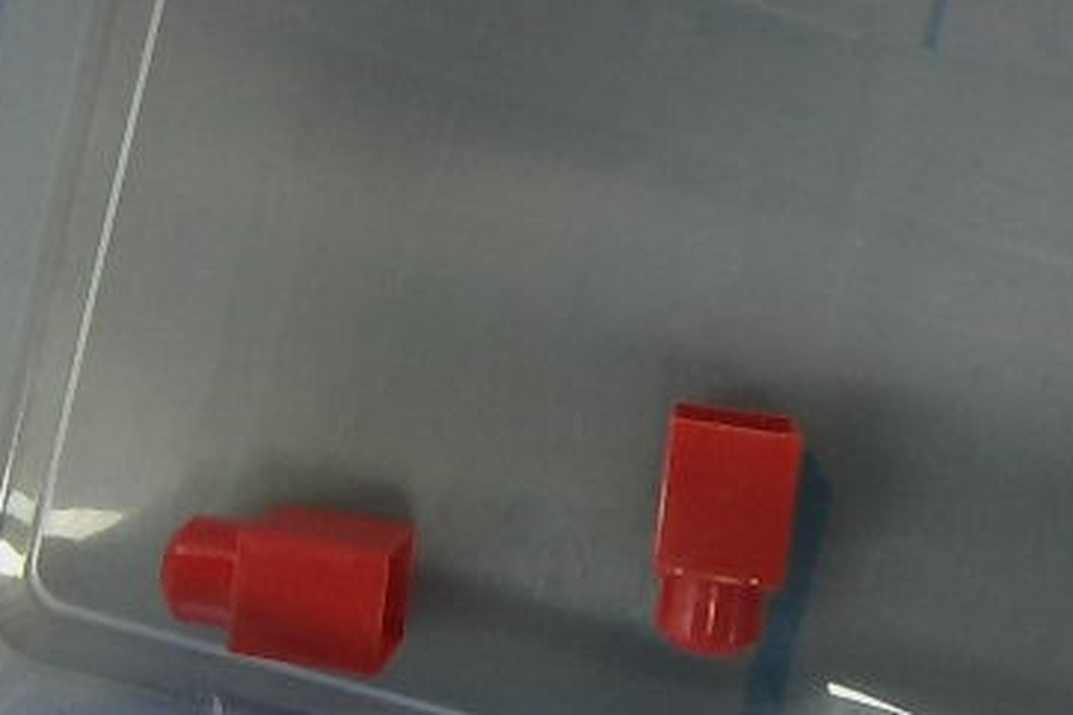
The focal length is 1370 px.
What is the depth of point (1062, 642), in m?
0.36
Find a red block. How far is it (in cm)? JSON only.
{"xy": [303, 588], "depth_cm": 32.7}
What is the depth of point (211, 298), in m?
0.36
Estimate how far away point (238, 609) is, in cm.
32.8
